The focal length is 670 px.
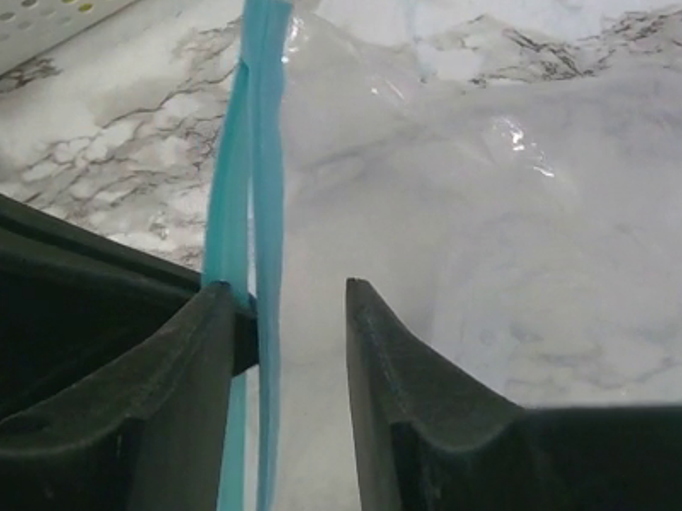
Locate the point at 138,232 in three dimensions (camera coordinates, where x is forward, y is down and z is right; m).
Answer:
(0.375, -0.013, -0.115)

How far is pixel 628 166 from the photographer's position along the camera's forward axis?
1.085 feet

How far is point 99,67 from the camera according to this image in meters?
0.379

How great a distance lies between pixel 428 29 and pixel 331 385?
19.4 cm

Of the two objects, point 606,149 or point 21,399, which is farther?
point 606,149

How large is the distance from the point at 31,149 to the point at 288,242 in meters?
0.168

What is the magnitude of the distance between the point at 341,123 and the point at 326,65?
3.3 centimetres

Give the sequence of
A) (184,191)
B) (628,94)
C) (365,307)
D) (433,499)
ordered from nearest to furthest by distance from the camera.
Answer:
(433,499) < (365,307) < (628,94) < (184,191)

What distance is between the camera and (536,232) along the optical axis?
0.338 m

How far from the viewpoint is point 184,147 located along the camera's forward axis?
37.0cm

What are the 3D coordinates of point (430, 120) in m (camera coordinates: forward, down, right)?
(0.347, -0.071, 0.046)

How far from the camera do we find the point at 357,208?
353 millimetres

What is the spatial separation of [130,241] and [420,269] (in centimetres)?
16.3

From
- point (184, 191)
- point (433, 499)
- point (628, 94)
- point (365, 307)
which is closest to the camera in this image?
point (433, 499)

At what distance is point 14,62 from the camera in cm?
37.9

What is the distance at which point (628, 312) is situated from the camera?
0.331 meters

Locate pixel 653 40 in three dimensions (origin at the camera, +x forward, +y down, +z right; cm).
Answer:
(32.9, -10.7, 15.5)

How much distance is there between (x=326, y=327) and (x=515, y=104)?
0.495ft

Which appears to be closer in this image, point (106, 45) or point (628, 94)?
point (628, 94)

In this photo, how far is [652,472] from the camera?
3.3 centimetres

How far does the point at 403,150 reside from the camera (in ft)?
1.146

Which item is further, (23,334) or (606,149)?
(606,149)

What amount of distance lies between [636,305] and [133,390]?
11.67 inches
